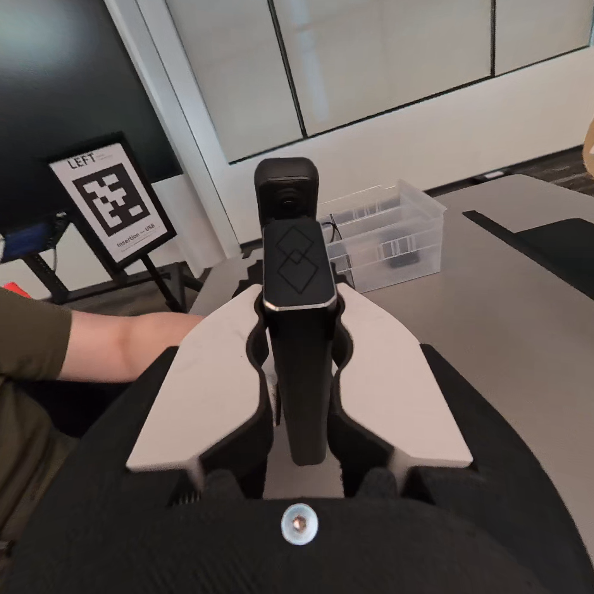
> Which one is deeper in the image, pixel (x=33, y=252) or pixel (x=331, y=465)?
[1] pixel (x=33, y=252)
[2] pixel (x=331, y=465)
[1] pixel (x=33, y=252)
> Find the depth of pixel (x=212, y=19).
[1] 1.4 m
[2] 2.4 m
[2] 2.4 m
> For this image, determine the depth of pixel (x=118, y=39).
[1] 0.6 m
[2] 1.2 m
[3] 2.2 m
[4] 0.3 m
[2] 1.2 m
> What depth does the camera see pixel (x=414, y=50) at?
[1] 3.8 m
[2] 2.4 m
[2] 2.4 m
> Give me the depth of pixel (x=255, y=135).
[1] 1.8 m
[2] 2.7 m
[2] 2.7 m
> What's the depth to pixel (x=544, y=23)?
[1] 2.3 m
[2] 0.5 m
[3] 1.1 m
[1] 2.3 m
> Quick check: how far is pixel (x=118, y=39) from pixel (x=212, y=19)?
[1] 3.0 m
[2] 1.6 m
[2] 1.6 m
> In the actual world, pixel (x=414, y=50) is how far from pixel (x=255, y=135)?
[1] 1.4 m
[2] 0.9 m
[1] 1.4 m
